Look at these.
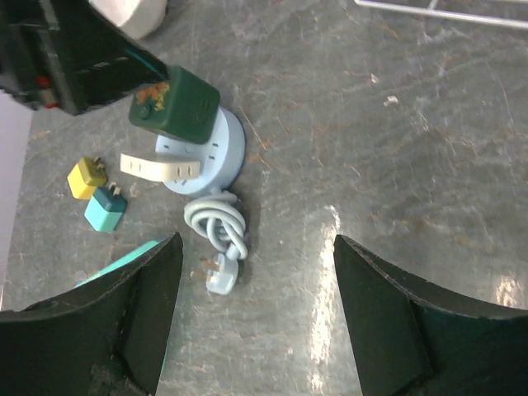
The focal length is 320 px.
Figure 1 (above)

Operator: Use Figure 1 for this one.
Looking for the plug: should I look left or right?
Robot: left
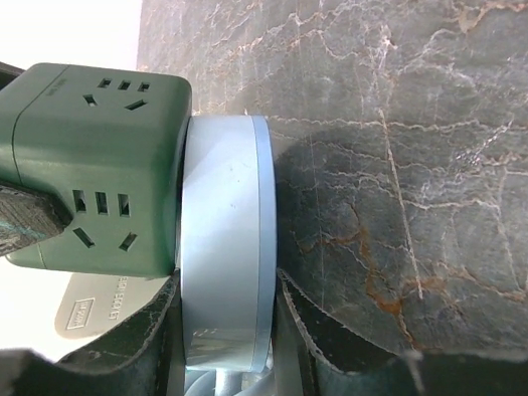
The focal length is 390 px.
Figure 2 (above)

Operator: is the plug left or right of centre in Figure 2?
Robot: left
